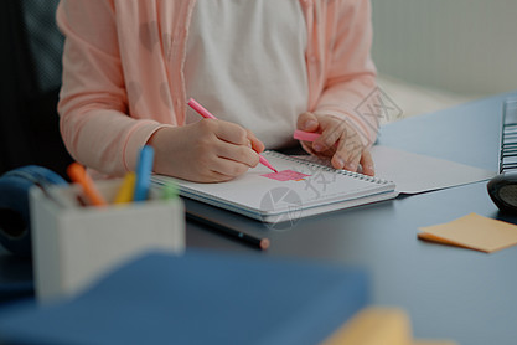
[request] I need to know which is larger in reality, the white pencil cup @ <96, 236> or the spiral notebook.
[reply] the spiral notebook
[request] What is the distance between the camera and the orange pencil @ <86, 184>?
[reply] 72.3 cm
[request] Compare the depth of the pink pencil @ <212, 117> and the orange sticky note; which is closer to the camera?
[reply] the orange sticky note
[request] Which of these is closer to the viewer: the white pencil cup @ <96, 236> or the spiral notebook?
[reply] the white pencil cup
